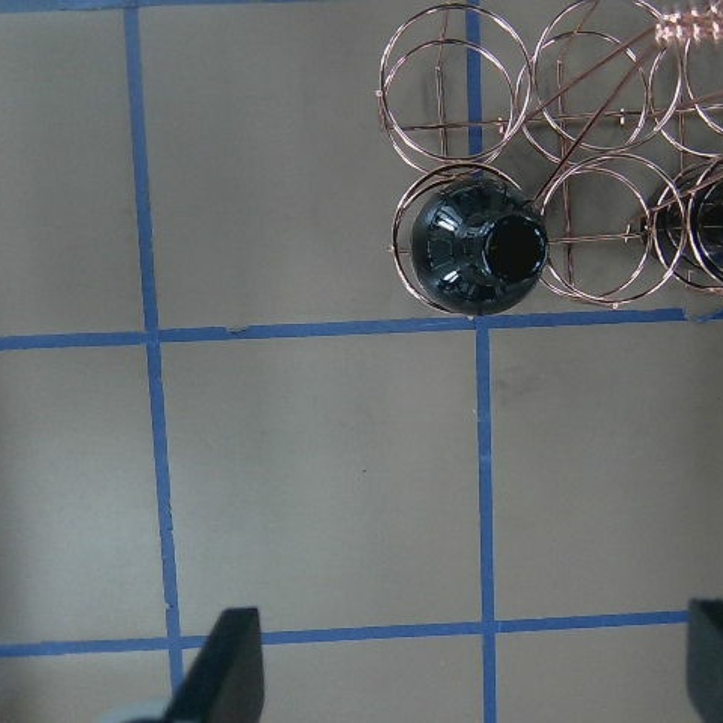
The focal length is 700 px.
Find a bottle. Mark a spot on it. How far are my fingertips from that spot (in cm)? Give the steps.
Where the fingertips would meet: at (470, 619), depth ~ 16.0 cm
Bottle: at (479, 237), depth ~ 27.1 cm
Ahead = object depth - fingertip depth = 27.1 - 16.0 = 11.1 cm
Right of the fingertips ~ 1.1 cm
Down from the fingertips ~ -10.7 cm
Total distance = sqrt(ahead**2 + right**2 + down**2) = sqrt(11.1**2 + 1.1**2 + (-10.7)**2) = 15.5 cm
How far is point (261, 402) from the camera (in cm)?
52.3
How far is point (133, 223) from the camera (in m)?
0.506
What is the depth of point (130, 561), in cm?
53.2
